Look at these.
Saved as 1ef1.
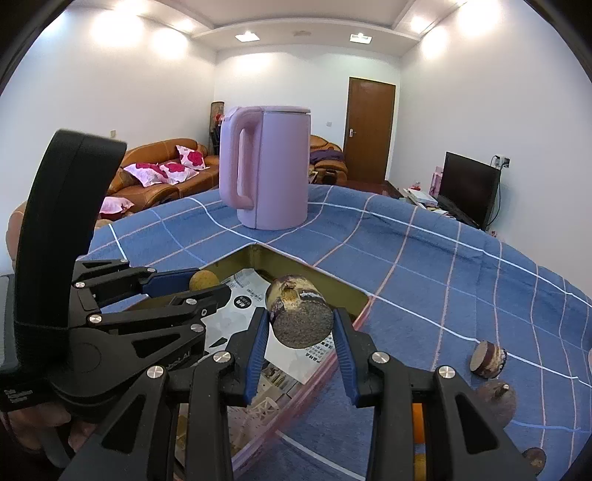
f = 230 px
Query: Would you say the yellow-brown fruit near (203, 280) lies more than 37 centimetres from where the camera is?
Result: No
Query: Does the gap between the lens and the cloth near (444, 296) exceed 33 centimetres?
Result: No
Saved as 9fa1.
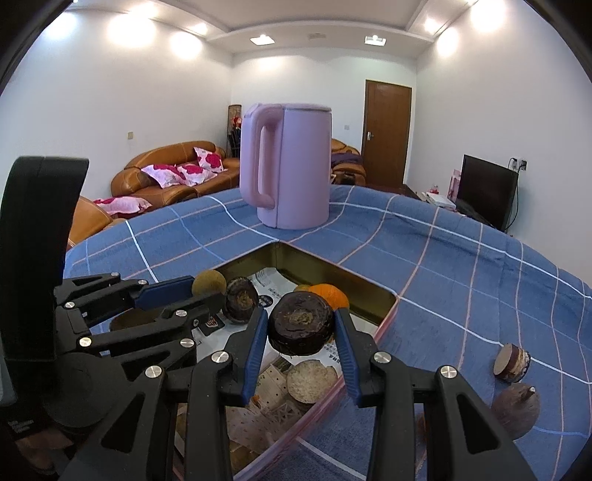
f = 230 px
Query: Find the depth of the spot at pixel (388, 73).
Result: 289.9 centimetres
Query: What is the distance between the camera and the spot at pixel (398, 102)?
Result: 314.2 centimetres
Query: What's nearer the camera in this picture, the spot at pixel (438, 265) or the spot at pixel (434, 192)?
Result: The spot at pixel (438, 265)
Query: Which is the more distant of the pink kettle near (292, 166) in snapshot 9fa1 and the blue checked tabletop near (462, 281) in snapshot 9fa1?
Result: The pink kettle
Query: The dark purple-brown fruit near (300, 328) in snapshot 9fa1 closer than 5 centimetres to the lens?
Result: No
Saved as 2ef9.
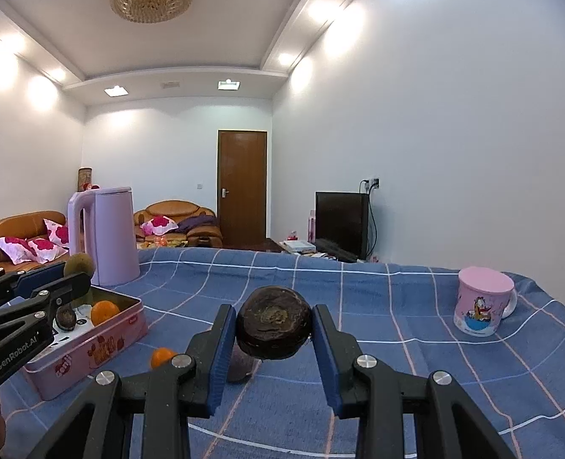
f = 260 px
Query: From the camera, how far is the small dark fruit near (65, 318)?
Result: 26.2 centimetres
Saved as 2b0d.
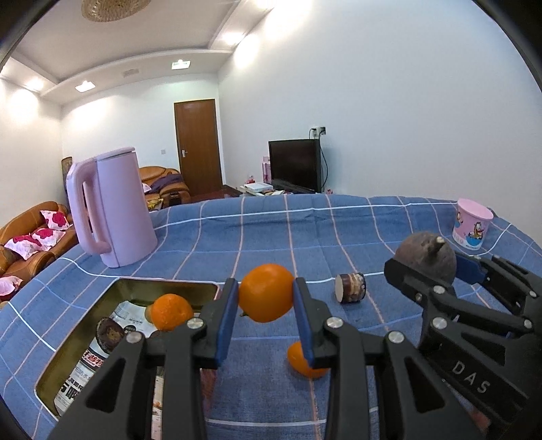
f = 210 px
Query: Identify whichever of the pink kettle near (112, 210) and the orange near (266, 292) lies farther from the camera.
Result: The pink kettle
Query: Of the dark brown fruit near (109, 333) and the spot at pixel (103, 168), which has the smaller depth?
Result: The dark brown fruit near (109, 333)
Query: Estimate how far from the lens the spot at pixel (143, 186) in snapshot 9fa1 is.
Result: 181.1 centimetres
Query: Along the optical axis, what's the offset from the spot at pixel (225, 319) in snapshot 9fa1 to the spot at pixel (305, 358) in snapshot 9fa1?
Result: -3.1 centimetres
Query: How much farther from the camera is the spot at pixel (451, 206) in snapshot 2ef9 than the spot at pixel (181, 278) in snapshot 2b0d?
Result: 80.3 centimetres
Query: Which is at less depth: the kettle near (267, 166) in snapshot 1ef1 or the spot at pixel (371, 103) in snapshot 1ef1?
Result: The kettle near (267, 166) in snapshot 1ef1
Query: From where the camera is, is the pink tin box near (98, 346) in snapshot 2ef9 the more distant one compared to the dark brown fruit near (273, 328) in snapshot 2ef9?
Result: Yes
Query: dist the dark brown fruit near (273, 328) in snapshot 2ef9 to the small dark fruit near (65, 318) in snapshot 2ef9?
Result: 35.8 centimetres
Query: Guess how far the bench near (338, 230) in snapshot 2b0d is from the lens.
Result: 37.4 centimetres
